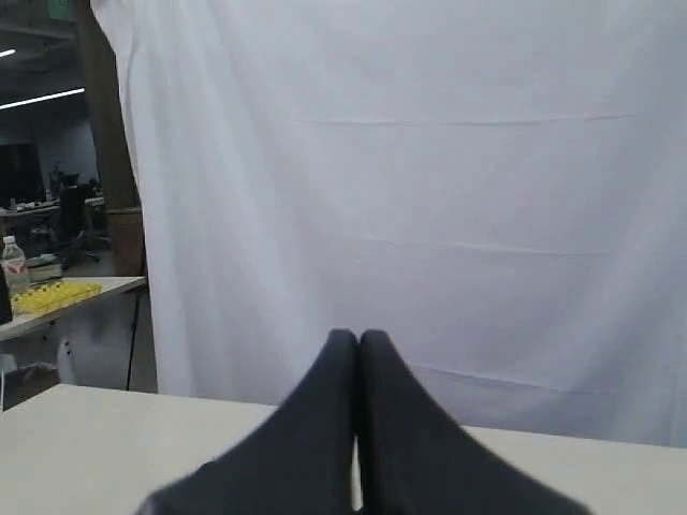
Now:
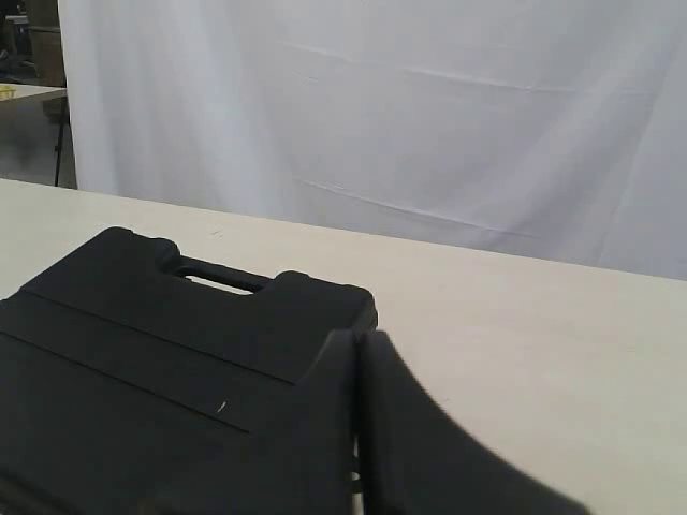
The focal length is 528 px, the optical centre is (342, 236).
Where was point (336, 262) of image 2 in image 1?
hidden
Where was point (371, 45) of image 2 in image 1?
[413, 229]
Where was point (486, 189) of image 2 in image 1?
[543, 349]
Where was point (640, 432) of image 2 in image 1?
out of view
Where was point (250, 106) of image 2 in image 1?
[309, 289]
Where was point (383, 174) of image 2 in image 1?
[439, 341]
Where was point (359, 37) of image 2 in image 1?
[401, 223]
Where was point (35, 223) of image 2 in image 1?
[130, 435]
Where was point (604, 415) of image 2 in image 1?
out of view
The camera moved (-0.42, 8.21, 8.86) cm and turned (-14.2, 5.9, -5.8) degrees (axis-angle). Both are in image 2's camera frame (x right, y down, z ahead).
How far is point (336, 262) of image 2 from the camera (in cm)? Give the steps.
Match in image 1: hidden, so can't triangulate
Depth by eye ~ 65.9 cm
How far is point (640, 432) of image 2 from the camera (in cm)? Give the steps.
Match in image 1: out of view, so can't triangulate
Depth by eye ~ 40.0 cm
